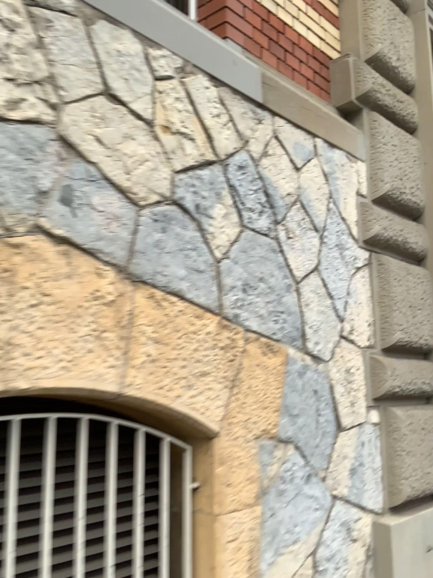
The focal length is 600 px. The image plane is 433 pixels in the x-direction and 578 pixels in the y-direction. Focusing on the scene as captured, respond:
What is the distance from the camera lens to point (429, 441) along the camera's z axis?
3115 mm

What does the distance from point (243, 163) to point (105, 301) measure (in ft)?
2.99

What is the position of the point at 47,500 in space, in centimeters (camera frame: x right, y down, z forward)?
(-47, 59, 167)

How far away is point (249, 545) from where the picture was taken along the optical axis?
214cm

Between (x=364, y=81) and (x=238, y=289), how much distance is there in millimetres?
1651

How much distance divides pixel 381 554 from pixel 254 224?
5.33 ft

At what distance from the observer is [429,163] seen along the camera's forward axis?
11.2 ft

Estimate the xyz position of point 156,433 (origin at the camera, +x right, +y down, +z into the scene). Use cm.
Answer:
(-21, 50, 206)

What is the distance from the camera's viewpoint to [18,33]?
5.43 ft

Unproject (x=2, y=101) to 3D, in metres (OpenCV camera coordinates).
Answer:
(-0.57, -0.50, 1.60)

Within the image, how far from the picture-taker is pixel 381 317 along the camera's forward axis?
298 cm

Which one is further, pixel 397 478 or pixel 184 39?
pixel 397 478

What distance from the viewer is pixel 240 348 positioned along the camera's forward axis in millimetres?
2219

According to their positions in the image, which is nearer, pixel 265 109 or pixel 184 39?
pixel 184 39

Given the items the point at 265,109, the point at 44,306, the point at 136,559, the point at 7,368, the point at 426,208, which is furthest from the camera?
the point at 426,208

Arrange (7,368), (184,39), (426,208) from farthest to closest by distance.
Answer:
(426,208) > (184,39) > (7,368)

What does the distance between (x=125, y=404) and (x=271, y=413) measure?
67cm

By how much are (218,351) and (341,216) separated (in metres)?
1.16

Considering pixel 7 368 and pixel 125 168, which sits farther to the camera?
pixel 125 168

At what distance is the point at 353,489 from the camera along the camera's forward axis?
2.67m

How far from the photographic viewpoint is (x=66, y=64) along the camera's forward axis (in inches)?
69.8

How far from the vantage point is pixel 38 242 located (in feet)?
5.39

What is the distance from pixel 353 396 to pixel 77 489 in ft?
4.89
